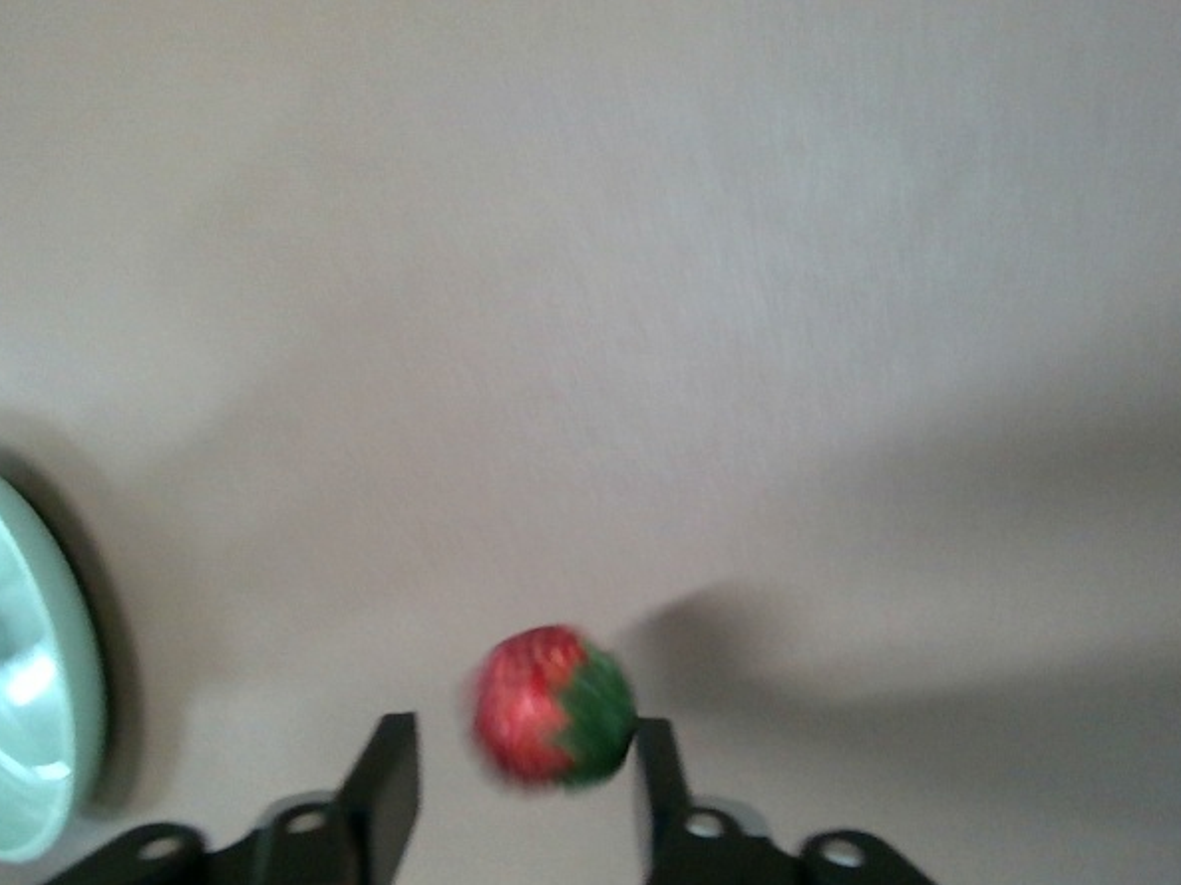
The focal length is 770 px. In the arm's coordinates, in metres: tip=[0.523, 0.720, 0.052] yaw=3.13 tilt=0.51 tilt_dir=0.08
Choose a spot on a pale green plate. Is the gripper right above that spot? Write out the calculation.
Pale green plate: at (24, 708)
Going straight down, the gripper lands at: (633, 669)
Error right in the image: about -0.307 m
Error up in the image: about -0.077 m
Image right, in the arm's axes = (cos(yaw), sin(yaw)) = (cos(3.13), sin(3.13)) = (-1.000, 0.012)
Image up, in the arm's axes = (-sin(yaw), cos(yaw)) = (-0.012, -1.000)
Move = error right * image right + error up * image up = -0.307 * (-1.000, 0.012) + (-0.077) * (-0.012, -1.000) = (0.308, 0.073) m
Goal = tip + move = (0.523, 0.720) + (0.308, 0.073) = (0.831, 0.793) m
Distance to move = sqrt(0.308^2 + 0.073^2) = 0.317 m
Lined up (within 0.02 m)? 0.317 >= 0.02, so no
